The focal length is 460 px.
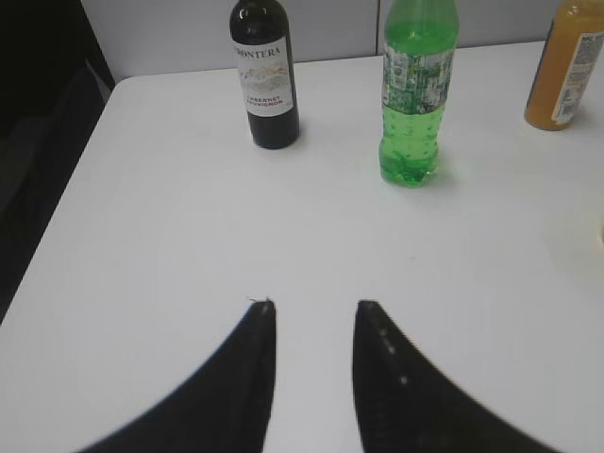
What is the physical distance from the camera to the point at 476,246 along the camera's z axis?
438mm

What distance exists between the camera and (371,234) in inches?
17.95

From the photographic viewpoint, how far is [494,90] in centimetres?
61.5

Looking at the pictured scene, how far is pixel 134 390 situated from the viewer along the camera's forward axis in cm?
36.0

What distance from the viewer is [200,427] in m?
0.066

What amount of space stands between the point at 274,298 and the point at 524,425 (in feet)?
0.696

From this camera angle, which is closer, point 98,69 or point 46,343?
point 46,343

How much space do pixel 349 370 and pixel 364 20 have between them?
48.8 cm

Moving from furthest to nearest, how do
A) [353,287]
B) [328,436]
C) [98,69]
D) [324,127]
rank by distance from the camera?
[98,69], [324,127], [353,287], [328,436]

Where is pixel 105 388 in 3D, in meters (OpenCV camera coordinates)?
(-0.156, 0.136, 0.363)

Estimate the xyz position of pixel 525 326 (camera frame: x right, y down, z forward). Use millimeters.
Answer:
(178, 92, 380)

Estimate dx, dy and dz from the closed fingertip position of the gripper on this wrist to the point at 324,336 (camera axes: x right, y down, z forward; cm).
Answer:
(1.3, 6.9, 26.3)

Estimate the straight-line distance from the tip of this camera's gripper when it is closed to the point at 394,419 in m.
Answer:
0.047

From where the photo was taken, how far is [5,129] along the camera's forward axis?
1.919 ft

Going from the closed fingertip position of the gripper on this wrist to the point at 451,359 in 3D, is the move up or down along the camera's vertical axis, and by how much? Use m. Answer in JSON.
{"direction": "down", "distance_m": 0.082}

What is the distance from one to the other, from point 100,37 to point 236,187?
1.101 ft

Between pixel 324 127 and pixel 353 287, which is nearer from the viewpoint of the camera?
pixel 353 287

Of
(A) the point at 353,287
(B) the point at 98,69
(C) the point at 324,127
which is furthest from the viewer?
(B) the point at 98,69

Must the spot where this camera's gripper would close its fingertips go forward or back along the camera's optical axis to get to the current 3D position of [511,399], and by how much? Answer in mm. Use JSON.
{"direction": "forward", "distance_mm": 221}

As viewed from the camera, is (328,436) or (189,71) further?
(189,71)

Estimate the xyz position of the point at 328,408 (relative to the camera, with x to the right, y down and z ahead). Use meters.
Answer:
(0.017, 0.144, 0.343)

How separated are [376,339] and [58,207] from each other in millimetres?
497

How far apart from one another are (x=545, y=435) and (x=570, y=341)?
0.270 ft

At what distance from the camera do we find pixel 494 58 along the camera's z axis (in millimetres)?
668

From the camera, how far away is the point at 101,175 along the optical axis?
539mm

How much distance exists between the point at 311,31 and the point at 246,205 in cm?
30.8

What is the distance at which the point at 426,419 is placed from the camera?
6.9cm
